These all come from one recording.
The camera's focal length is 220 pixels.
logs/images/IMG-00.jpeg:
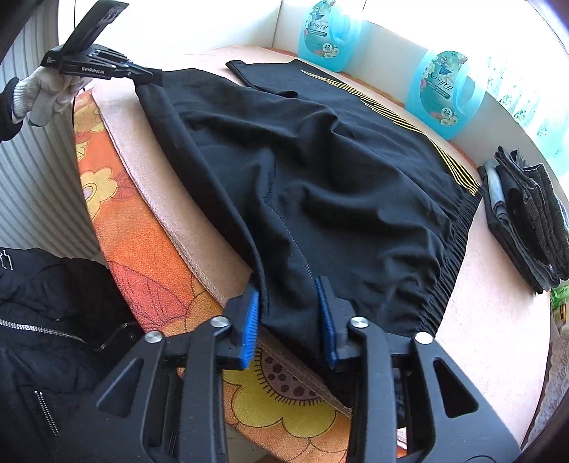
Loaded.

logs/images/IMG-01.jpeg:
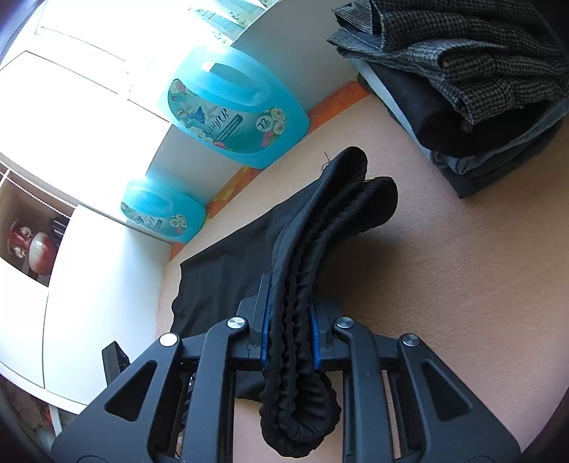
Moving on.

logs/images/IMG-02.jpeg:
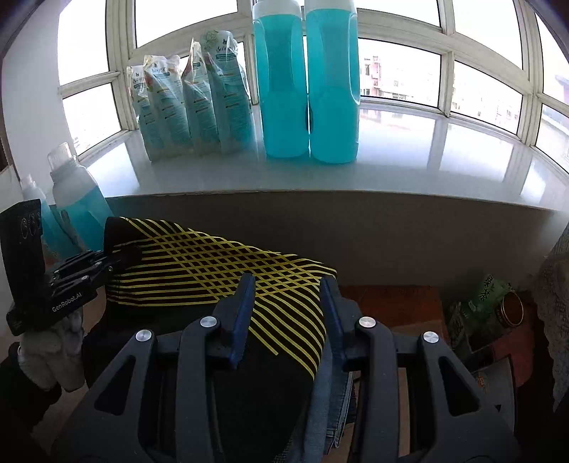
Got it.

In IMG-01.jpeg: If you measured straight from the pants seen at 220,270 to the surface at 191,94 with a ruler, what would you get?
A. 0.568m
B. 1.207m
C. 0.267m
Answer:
C. 0.267m
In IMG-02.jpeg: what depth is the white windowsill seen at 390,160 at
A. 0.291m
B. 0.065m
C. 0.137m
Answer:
A. 0.291m
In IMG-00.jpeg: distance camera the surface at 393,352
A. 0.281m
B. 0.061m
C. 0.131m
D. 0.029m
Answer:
B. 0.061m
